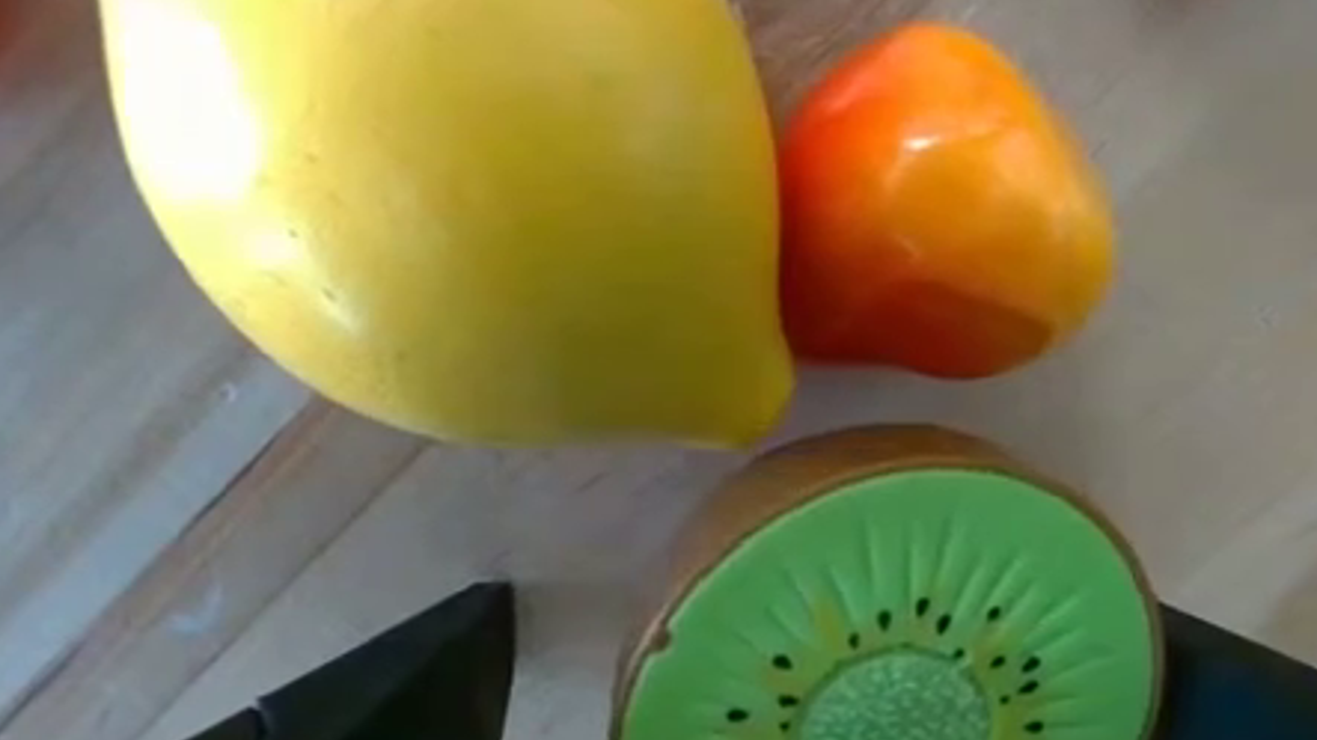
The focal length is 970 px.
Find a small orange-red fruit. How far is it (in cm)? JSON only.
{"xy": [943, 200], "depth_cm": 7.3}
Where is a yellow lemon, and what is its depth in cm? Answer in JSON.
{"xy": [450, 179], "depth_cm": 5.5}
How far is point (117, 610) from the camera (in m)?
0.10
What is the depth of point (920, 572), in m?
0.08
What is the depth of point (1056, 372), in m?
0.11
